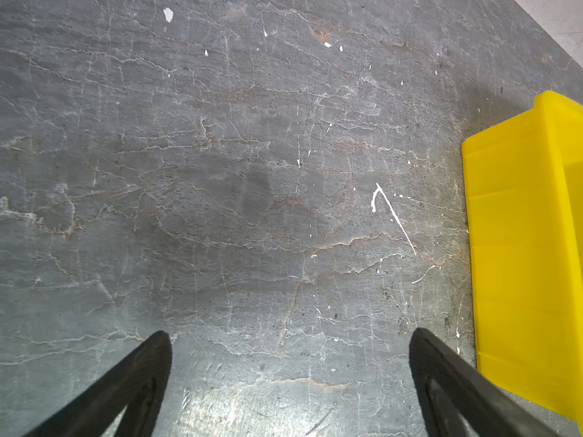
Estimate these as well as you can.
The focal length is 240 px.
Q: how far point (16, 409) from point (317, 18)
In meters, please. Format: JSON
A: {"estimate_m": 0.315}
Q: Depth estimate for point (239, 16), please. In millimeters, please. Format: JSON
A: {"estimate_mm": 190}
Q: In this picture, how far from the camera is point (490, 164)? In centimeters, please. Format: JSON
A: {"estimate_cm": 23.2}
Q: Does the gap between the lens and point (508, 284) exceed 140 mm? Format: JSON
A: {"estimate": true}
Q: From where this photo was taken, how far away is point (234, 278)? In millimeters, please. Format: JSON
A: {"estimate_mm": 163}
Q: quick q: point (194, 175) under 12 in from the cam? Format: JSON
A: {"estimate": true}
